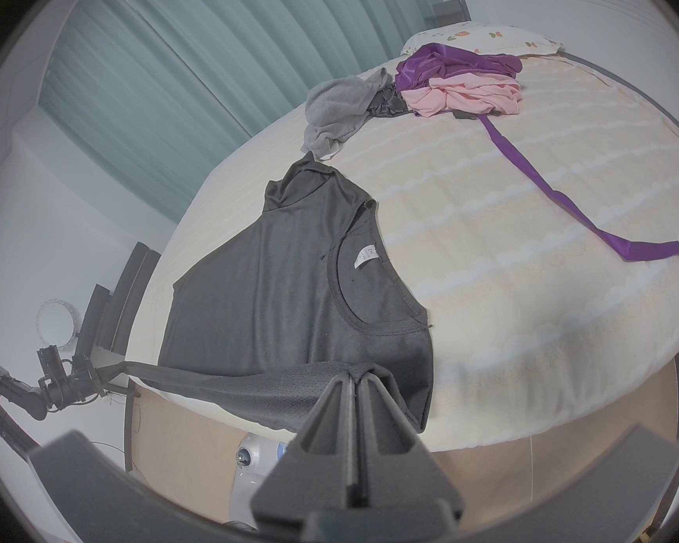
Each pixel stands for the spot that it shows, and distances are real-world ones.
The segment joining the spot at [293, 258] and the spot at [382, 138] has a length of 290 millimetres.
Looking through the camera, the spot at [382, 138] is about 350 millimetres away.
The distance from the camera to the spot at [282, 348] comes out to 226 millimetres.
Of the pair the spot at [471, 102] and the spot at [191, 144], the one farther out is the spot at [191, 144].
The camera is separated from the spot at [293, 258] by 295 millimetres.
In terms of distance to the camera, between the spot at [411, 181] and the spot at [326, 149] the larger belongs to the spot at [326, 149].
